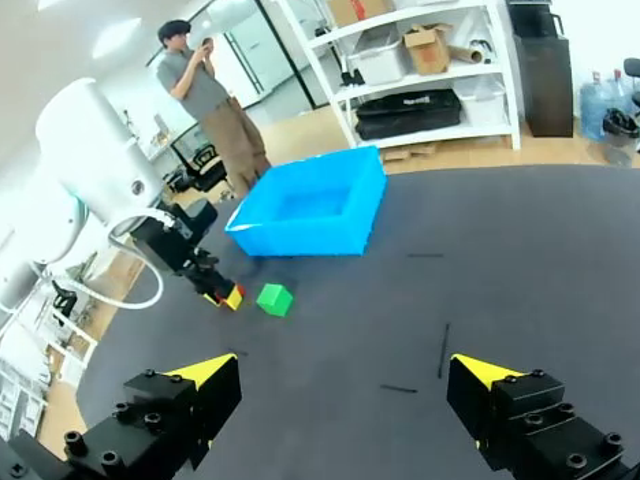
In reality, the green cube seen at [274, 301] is 5 centimeters wide.
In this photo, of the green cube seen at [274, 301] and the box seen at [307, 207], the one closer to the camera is the green cube.
